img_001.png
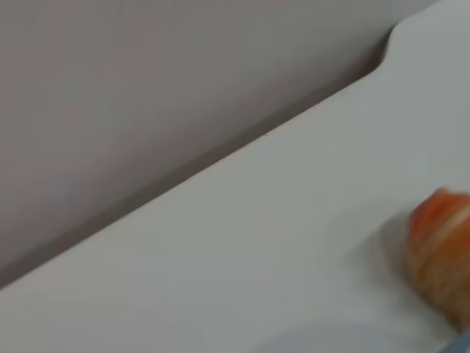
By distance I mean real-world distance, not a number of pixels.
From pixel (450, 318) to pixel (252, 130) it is 169mm.
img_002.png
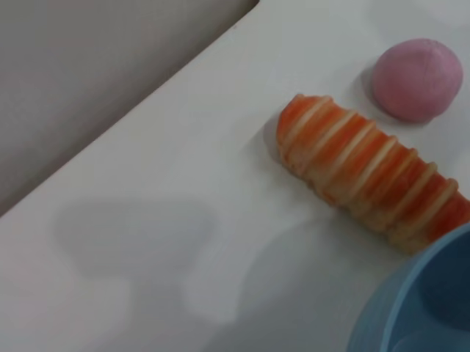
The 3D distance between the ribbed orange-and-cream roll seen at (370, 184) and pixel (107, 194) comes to 178mm.
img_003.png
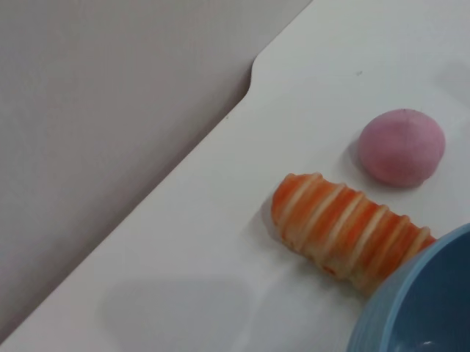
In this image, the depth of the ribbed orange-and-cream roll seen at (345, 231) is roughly 304mm.
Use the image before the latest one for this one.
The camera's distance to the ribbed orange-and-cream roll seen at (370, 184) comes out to 288mm.
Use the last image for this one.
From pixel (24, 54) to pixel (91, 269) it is 166mm.
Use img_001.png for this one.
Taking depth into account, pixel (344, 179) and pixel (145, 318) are 140mm apart.
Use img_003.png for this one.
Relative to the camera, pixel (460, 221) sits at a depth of 344mm.
